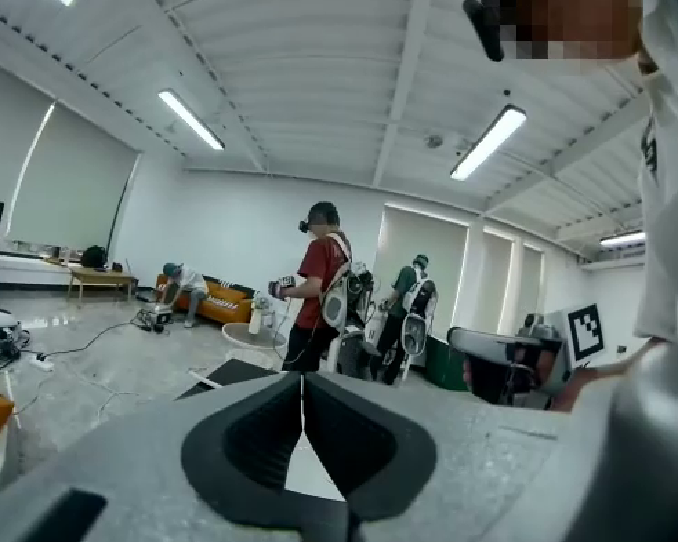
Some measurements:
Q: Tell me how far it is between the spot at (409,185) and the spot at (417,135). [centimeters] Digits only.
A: 113.0
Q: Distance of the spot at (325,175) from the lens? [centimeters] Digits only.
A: 325.7
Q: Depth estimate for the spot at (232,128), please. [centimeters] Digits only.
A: 224.1
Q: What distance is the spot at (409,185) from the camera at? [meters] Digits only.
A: 3.260
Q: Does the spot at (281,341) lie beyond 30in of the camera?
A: yes
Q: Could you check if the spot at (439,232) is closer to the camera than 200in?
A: yes
